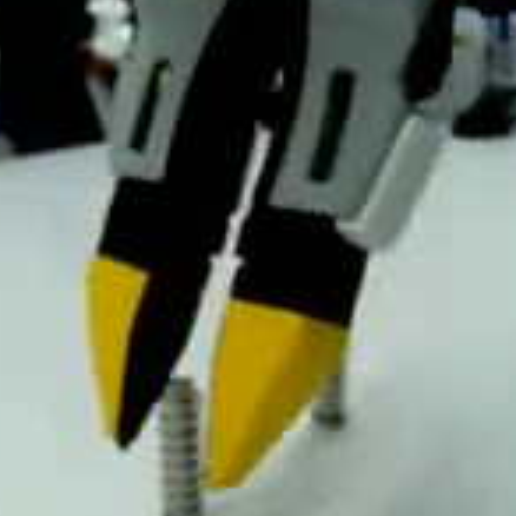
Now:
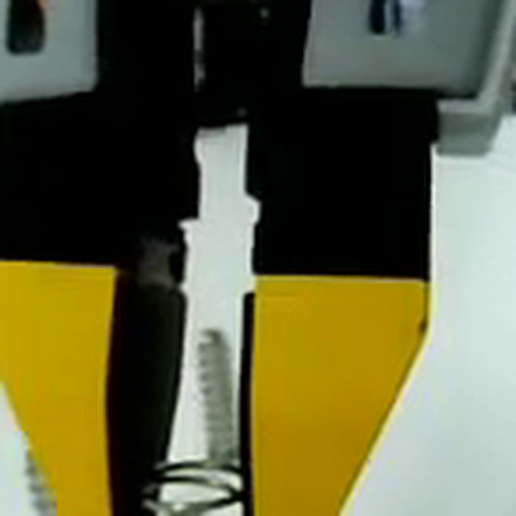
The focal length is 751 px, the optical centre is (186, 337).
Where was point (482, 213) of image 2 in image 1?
out of view
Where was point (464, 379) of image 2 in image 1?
out of view
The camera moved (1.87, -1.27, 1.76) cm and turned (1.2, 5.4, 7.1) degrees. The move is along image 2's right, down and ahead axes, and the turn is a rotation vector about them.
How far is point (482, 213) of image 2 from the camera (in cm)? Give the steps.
Same point in image 1: out of view, so can't triangulate
Depth ≈ 67.7 cm
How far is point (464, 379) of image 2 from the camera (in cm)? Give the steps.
Same point in image 1: out of view, so can't triangulate
Depth ≈ 35.7 cm
